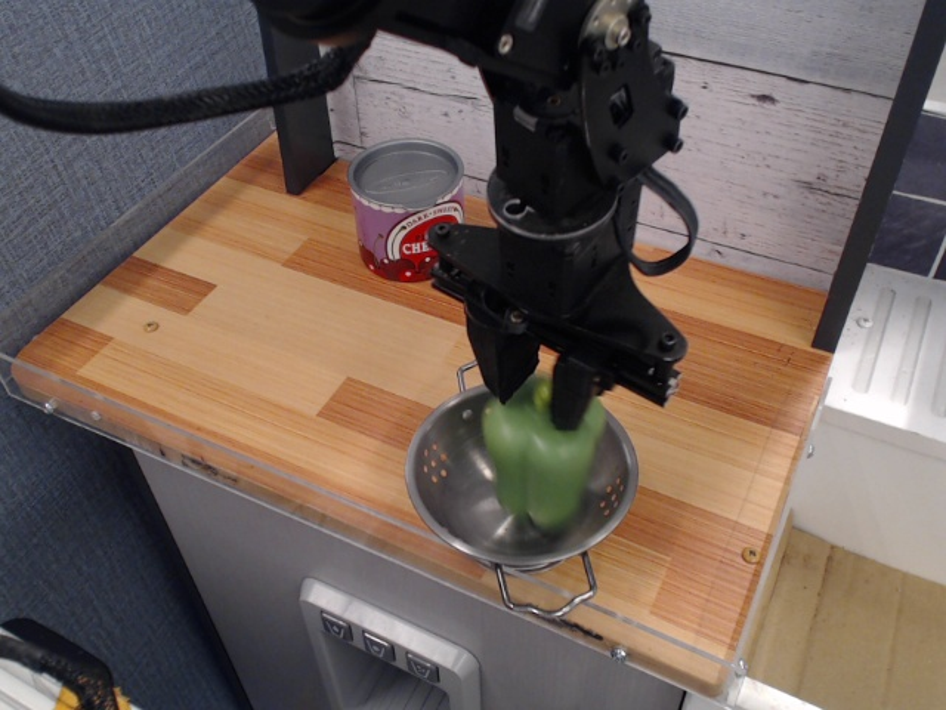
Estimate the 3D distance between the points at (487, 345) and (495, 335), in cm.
0.8
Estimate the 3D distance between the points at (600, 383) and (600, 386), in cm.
0.2
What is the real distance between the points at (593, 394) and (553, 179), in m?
0.092
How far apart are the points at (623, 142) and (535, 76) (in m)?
0.044
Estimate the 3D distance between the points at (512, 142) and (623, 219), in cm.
6.0
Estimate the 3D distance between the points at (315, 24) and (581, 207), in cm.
11.5
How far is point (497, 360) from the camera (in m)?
0.340
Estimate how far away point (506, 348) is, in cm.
34.2
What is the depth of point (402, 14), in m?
0.177
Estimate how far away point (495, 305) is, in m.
0.326
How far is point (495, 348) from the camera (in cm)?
33.4
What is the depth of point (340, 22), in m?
0.161
